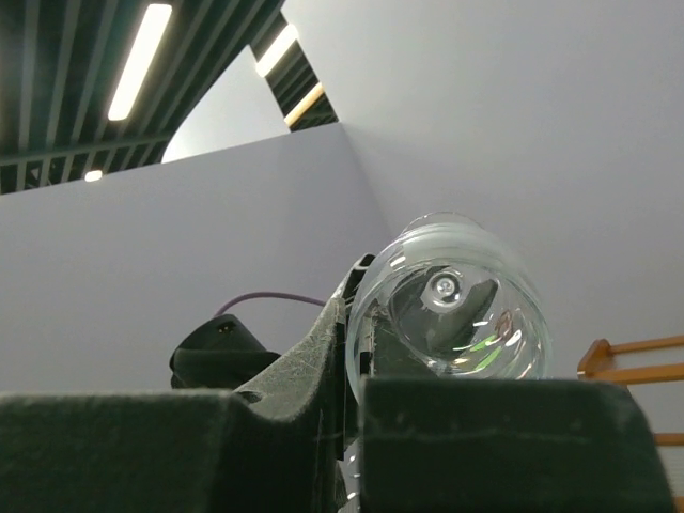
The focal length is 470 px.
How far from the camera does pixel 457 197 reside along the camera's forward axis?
94.8 cm

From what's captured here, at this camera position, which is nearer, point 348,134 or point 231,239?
point 231,239

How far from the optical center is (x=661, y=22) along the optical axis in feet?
1.845

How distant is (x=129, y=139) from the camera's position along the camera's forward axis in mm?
3491

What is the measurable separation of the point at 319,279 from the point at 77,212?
0.476 m

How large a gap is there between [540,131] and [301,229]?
0.540 m

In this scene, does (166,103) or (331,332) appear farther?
(166,103)

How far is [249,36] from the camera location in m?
2.875

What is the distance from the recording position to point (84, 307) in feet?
2.702

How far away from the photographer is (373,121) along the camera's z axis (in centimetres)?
107.9

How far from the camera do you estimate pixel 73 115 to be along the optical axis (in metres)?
2.948

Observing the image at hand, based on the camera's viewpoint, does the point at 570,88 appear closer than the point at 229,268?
Yes

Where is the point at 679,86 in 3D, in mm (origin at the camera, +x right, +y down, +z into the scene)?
(444, -225, 569)

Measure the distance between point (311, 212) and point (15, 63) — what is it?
216.6 centimetres

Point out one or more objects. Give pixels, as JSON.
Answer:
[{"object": "wine glass", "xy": [448, 310]}]

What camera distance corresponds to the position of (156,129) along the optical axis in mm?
3499

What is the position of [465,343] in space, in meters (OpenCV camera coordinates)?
(0.044, 0.031, 0.161)

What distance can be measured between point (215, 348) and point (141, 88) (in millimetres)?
3088
